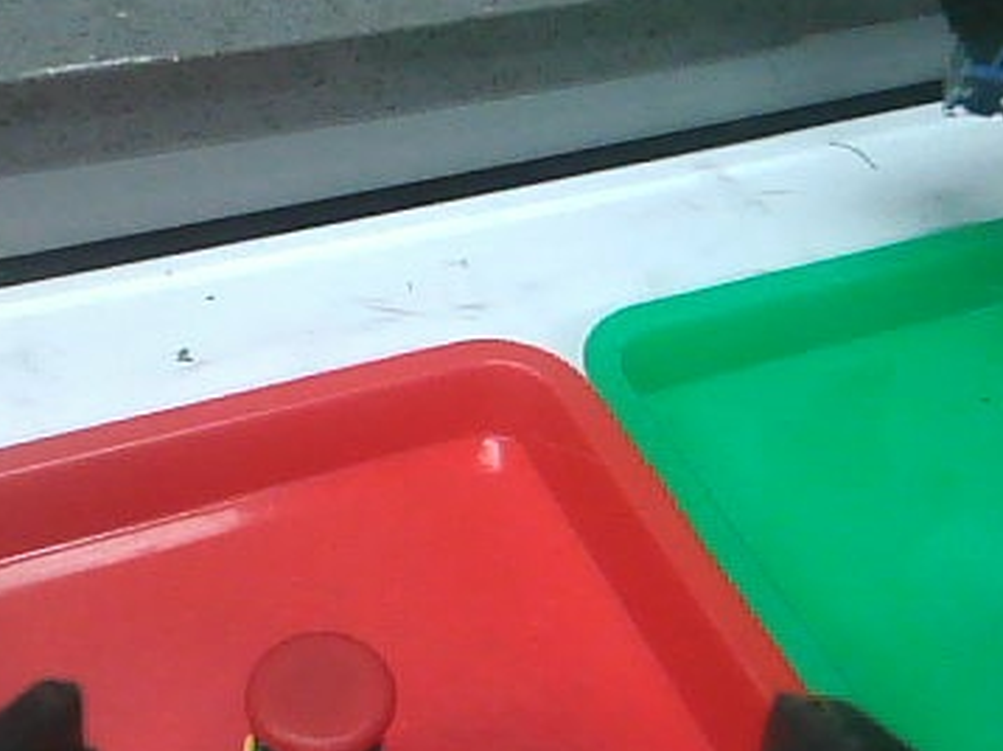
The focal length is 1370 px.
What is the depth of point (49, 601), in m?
0.452
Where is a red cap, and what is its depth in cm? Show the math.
Pixel: (320, 699)
Edges: (255, 667), (385, 732)
Size in the image = √((385 − 255)² + (732 − 667)²) = 145 px
Physical size ≈ 3.8 cm
Distance = focal length × physical size ÷ size in the image = 1370 × 3.8 ÷ 145 = 35.9 cm
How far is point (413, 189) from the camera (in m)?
0.628
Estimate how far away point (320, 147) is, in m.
0.580
